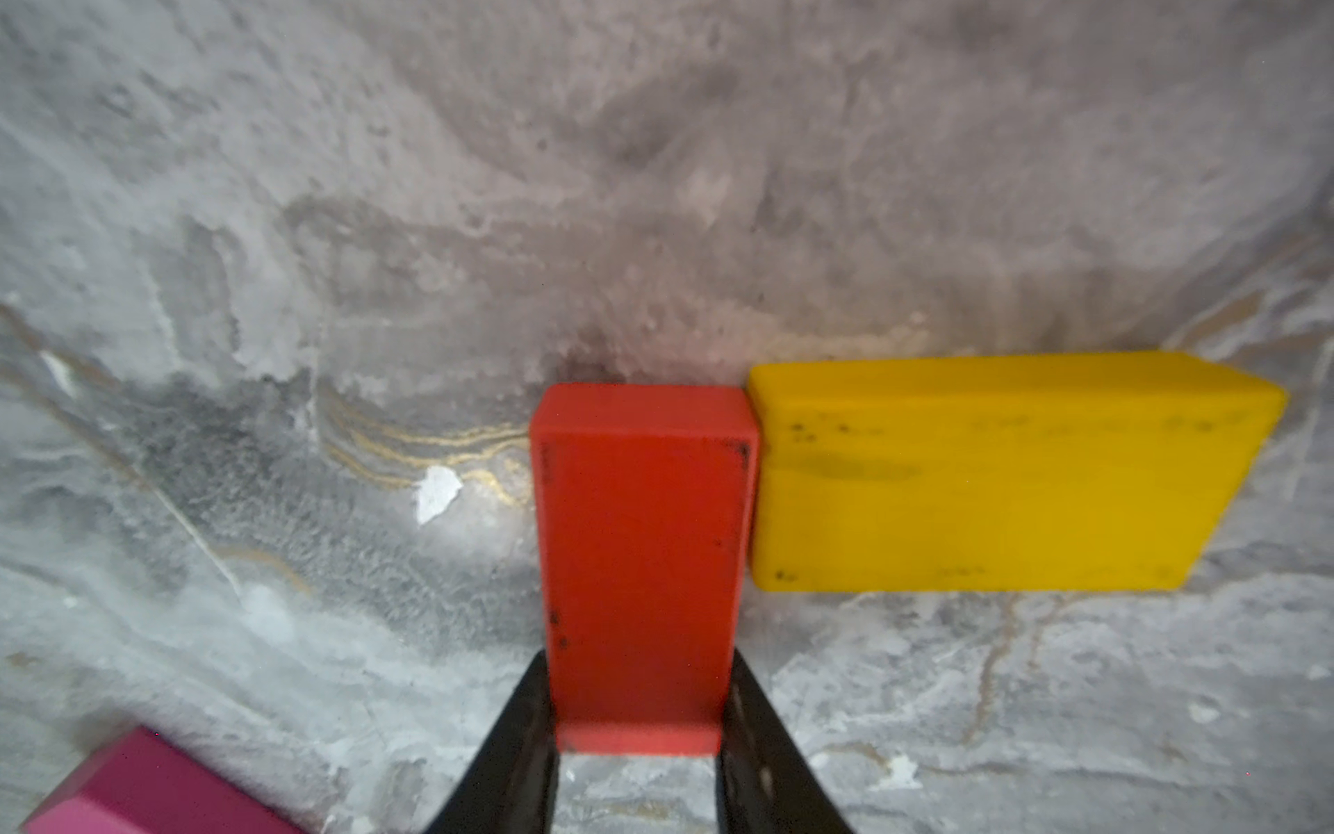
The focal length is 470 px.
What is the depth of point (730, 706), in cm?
7.8
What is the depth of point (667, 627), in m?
0.07
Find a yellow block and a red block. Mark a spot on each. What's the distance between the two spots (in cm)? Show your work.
Yellow block: pixel (1007, 473), depth: about 5.8 cm
Red block: pixel (660, 557), depth: about 6.4 cm
Offset across the image: about 4.4 cm
Depth offset = 6.4 - 5.8 = 0.6 cm
Total distance = sqrt(offset across the image^2 + depth offset^2) = sqrt(4.4^2 + 0.6^2) = 4.4 cm
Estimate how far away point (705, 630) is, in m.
0.07
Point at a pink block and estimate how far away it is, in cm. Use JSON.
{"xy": [136, 789], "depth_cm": 10.7}
